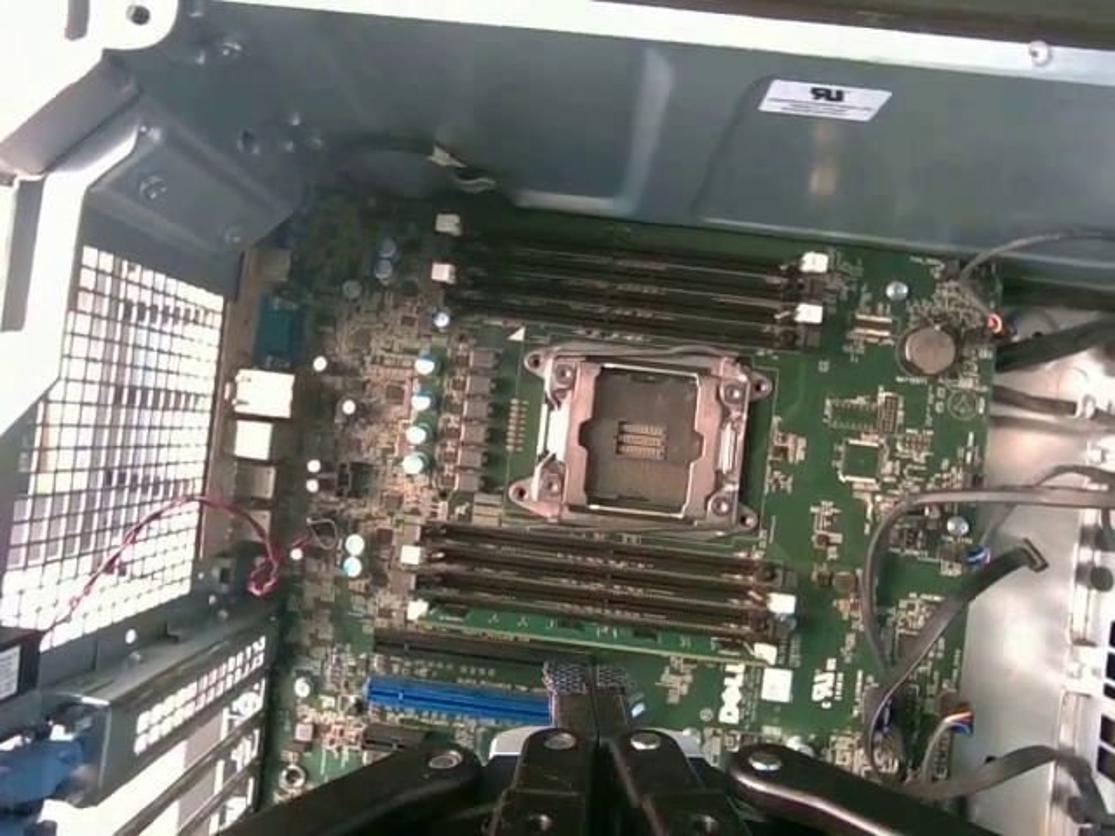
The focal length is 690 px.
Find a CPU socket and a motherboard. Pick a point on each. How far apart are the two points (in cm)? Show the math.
CPU socket: pixel (640, 431), depth ~ 28.8 cm
Motherboard: pixel (605, 443), depth ~ 28.8 cm
Offset in the image plane ~ 1.5 cm
Depth offset = 28.8 - 28.8 = 0.0 cm
Straight-line distance = sqrt(offset in the image plane**2 + depth offset**2) = sqrt(1.5**2 + 0.0**2) = 1.5 cm
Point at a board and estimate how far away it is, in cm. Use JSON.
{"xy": [854, 431], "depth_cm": 28.7}
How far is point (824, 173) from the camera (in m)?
0.226
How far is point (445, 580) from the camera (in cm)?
28.8
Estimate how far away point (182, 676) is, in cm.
21.9
